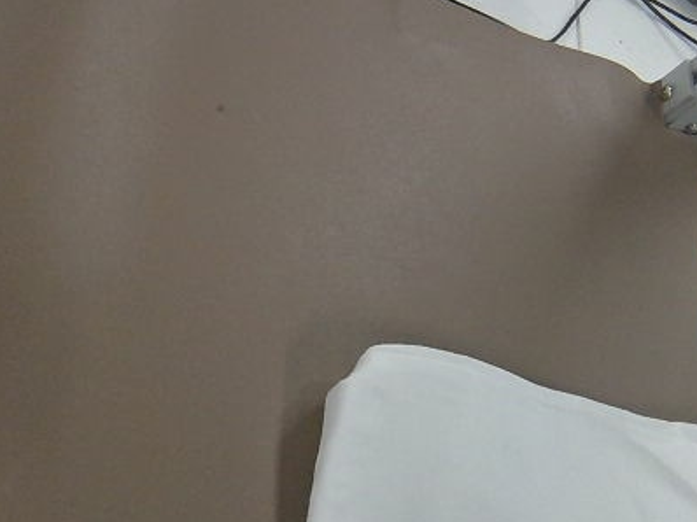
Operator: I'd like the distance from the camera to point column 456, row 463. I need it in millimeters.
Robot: 328 millimeters
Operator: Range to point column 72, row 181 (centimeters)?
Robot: 30.7 centimeters
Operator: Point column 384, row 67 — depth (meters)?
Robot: 0.403 meters
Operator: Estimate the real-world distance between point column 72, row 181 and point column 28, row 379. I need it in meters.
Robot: 0.080 meters
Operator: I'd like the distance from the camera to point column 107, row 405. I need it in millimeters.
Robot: 278 millimeters
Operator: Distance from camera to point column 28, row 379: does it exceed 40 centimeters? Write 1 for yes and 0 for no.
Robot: 0
